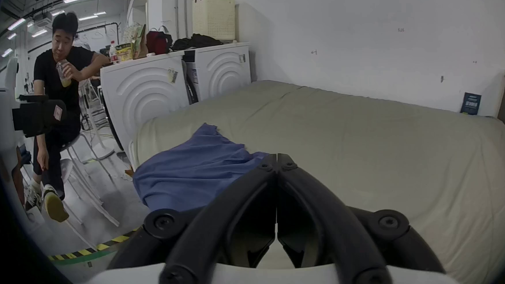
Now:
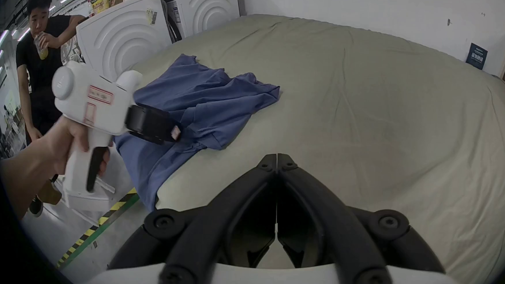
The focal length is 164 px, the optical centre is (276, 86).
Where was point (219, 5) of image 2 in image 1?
[233, 69]
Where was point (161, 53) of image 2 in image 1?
[180, 113]
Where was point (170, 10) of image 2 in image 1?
[189, 70]
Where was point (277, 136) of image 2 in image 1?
hidden
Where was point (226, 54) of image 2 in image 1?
[244, 127]
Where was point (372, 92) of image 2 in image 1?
[366, 165]
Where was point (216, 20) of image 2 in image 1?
[230, 84]
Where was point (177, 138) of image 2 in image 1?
hidden
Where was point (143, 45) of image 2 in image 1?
[162, 101]
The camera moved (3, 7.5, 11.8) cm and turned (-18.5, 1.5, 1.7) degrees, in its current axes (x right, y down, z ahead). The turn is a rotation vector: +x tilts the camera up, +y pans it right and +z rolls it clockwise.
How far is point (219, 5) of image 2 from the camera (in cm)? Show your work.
Same point in image 1: (233, 69)
Lens distortion: too large to triangulate
Depth by eye ≈ 111.5 cm
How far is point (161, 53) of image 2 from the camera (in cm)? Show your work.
Same point in image 1: (180, 113)
Lens distortion: too large to triangulate
Depth by eye ≈ 68.8 cm
